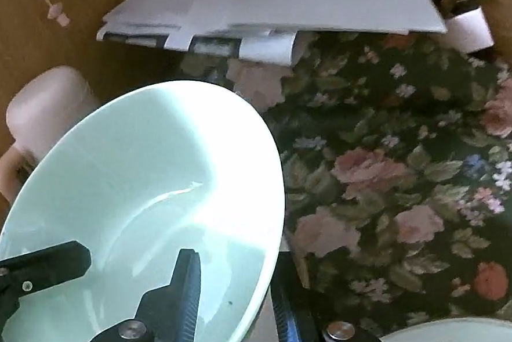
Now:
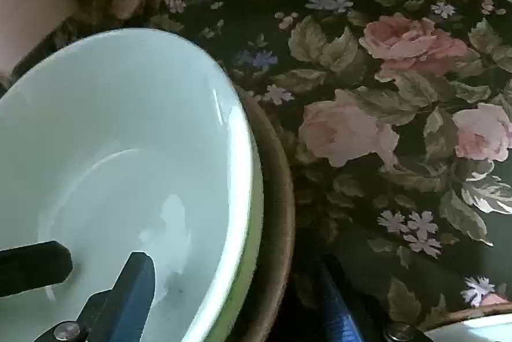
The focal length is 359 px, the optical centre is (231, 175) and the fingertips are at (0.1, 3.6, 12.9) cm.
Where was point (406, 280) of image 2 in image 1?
[371, 317]
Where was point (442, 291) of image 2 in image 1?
[394, 321]
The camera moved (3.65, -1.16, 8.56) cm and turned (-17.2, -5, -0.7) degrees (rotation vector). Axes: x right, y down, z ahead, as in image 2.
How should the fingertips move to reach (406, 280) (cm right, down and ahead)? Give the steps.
In image 1: (371, 317)
Lens distortion: too large to triangulate
Estimated depth ~ 11.9 cm
Right of the camera ~ 6.6 cm
Down from the camera ~ 3.9 cm
From the fingertips = (right, down, depth) - fingertips = (6.6, 3.9, 11.9) - (0.1, 3.6, 12.9) = (6.5, 0.3, -1.0) cm
Would closing now pinch that exact spot? no
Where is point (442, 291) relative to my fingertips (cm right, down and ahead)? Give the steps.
In image 1: (394, 321)
Lens distortion: too large to triangulate
Estimated depth ~ 11.1 cm
Right of the camera ~ 7.8 cm
Down from the camera ~ 4.3 cm
From the fingertips = (right, down, depth) - fingertips = (7.8, 4.3, 11.1) - (0.1, 3.6, 12.9) = (7.7, 0.7, -1.8) cm
Would closing now pinch that exact spot? no
